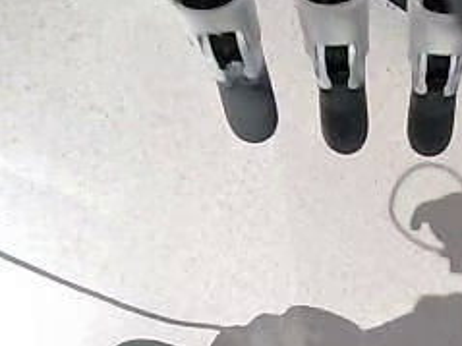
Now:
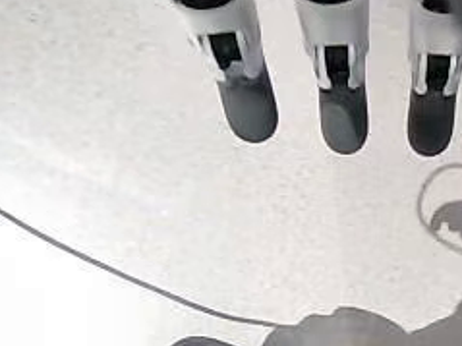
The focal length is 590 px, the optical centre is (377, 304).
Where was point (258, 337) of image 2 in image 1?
[205, 338]
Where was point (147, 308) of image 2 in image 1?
[83, 311]
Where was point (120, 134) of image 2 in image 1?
[53, 129]
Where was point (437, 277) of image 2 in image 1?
[393, 273]
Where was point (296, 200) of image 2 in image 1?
[243, 196]
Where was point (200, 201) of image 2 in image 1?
[139, 199]
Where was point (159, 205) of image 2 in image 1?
[96, 203]
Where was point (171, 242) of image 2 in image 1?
[109, 242]
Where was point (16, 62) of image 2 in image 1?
out of view
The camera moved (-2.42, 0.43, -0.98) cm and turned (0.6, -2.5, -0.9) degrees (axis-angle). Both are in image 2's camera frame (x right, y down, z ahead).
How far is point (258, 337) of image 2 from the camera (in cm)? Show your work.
In image 1: (205, 338)
Lens distortion: small
Without the rotation = (205, 338) rotated by (-0.6, 2.5, 0.9) degrees = (232, 341)
Disparity in x = 232 - 258 = -26 px
Pixels from centre = 232 - 377 = -145 px
Depth = (focal length * move right - pixels from centre * move ahead) / disparity = (590 * (-2.42) - (-145) * (-0.98)) / (-26) = (-1427.8 - 142.1) / (-26) = -1569.9 / (-26) = 60.4 cm
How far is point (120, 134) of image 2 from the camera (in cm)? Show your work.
In image 1: (53, 129)
Lens distortion: too large to triangulate
Depth by eye: about 57.8 cm
